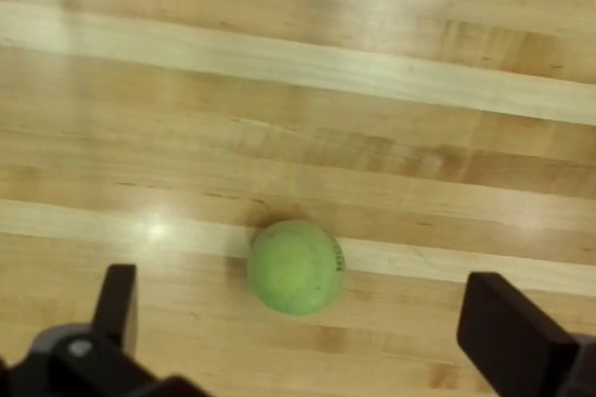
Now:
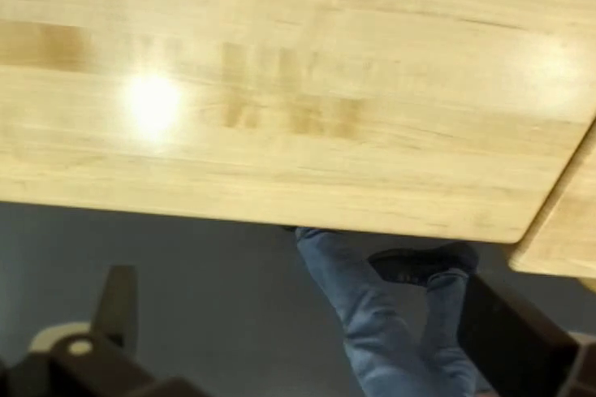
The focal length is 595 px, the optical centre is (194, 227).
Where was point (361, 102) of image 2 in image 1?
hidden
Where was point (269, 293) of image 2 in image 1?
out of view
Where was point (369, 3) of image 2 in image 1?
hidden
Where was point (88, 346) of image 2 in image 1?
on the gripper
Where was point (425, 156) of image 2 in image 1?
out of view
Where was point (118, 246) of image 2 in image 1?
out of view
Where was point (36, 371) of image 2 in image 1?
on the gripper
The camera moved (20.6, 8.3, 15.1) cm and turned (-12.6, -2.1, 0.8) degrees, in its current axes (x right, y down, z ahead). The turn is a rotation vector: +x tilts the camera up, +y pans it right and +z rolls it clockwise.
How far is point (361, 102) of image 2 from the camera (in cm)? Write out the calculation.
Match in image 1: hidden, so can't triangulate
Depth ≈ 35.2 cm
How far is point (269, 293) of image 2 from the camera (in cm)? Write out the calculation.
Match in image 1: out of view, so can't triangulate
Depth ≈ 168.4 cm
